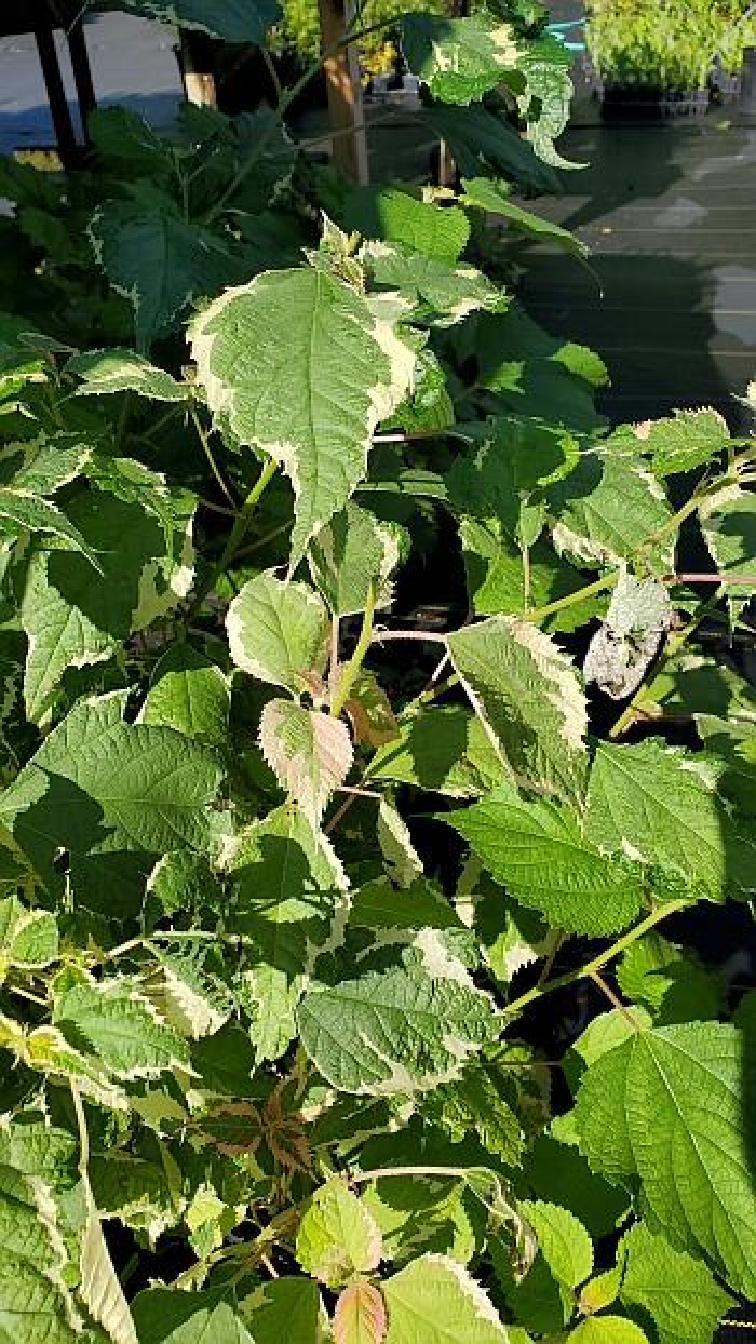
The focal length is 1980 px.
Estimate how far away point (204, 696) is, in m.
0.847
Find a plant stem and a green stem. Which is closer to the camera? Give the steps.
Plant stem: pixel (599, 960), depth ≈ 88.7 cm
Green stem: pixel (281, 113), depth ≈ 107.6 cm
Depths: 88.7 < 107.6
Closer: plant stem
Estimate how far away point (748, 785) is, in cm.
88.2
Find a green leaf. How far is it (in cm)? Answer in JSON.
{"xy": [303, 381], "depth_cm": 75.1}
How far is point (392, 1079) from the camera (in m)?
0.762
